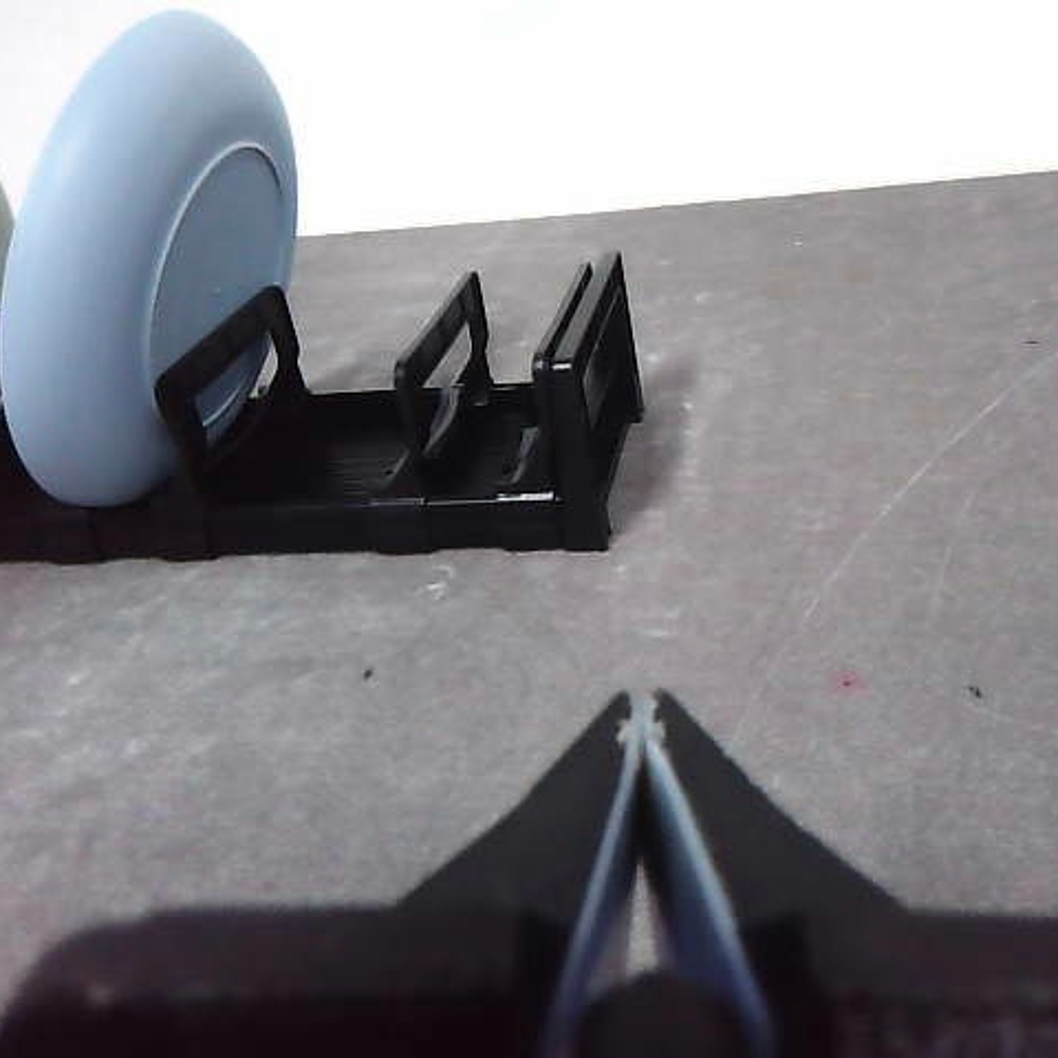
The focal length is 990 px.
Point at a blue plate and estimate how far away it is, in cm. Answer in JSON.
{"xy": [157, 219], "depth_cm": 33.9}
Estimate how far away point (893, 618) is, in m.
0.328
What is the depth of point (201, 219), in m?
0.370
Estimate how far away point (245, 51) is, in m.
0.384
